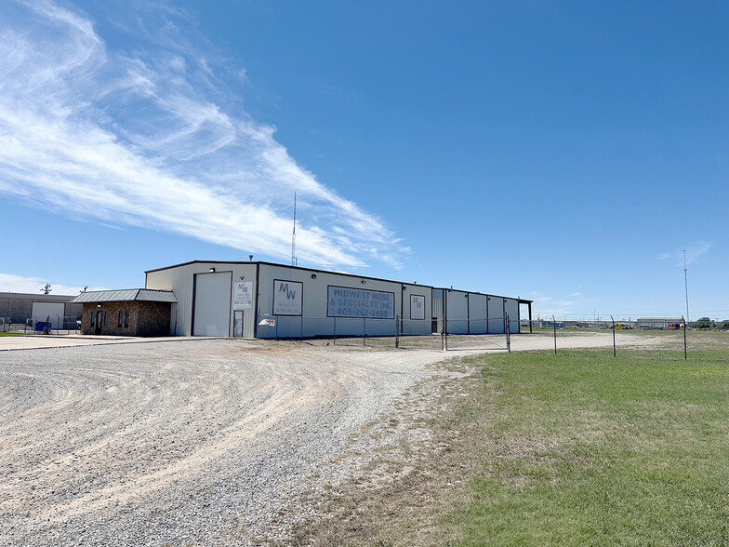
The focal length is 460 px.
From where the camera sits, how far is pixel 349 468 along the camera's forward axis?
6.52 m

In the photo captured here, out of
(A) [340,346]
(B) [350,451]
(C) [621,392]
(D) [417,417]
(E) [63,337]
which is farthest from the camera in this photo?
(E) [63,337]

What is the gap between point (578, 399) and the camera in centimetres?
1114

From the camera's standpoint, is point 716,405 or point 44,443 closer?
point 44,443

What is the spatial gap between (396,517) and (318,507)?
89 cm

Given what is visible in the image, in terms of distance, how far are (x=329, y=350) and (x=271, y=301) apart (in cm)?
1084

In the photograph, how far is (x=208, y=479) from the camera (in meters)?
6.05

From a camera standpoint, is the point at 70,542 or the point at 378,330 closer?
the point at 70,542

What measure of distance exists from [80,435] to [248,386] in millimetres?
5618

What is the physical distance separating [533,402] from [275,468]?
693cm

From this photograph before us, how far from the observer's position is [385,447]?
7543mm

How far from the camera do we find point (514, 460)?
6.78 m

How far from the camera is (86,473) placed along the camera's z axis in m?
6.23

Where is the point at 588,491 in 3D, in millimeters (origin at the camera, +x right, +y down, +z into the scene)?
(2625, 2560, 5414)

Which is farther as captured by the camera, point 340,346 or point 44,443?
point 340,346

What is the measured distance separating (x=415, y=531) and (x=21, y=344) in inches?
1176

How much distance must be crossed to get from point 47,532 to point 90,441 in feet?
11.5

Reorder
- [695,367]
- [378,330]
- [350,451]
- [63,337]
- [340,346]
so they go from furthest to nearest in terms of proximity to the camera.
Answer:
1. [378,330]
2. [63,337]
3. [340,346]
4. [695,367]
5. [350,451]

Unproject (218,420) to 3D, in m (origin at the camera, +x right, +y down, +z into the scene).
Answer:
(-2.95, 2.95, 9.30)

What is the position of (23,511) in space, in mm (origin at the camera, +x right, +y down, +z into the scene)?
(-3689, 2572, 4992)

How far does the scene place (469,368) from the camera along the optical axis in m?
17.8

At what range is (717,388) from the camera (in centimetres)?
1244

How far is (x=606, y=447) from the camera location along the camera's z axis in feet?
23.6
